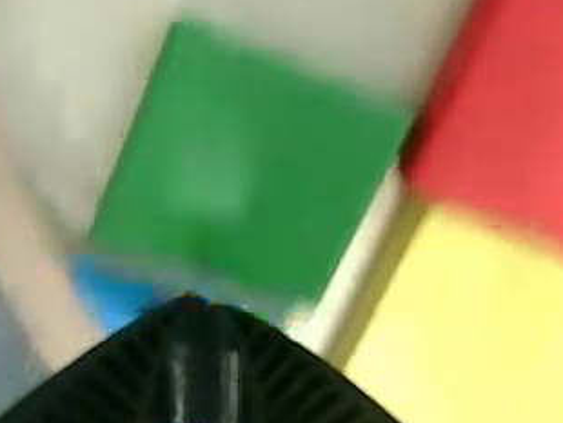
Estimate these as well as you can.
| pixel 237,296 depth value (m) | 0.121 |
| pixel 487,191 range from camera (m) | 0.118 |
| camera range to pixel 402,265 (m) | 0.121 |
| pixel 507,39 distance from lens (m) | 0.110 |
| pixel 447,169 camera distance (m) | 0.116 |
